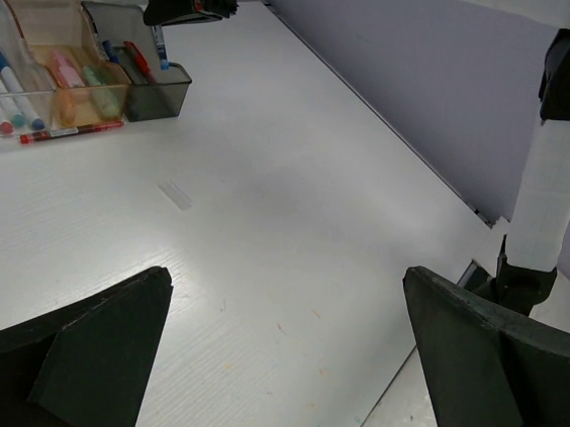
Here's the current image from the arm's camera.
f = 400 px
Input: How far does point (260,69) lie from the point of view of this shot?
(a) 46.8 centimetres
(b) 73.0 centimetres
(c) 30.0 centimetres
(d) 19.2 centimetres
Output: b
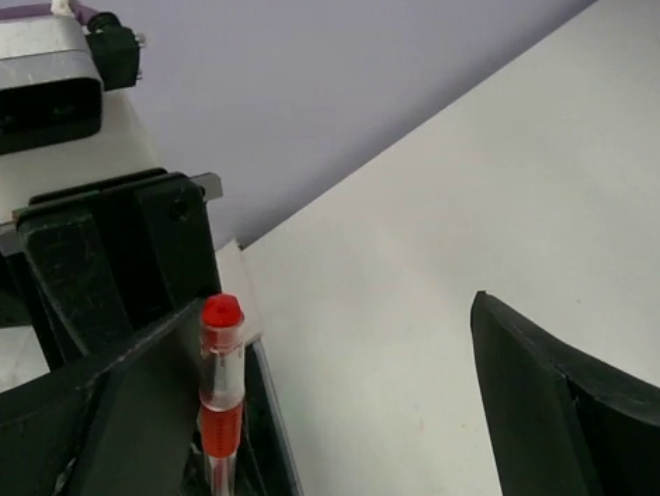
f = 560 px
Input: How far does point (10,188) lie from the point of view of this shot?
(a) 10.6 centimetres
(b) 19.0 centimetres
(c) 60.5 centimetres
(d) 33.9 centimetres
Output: b
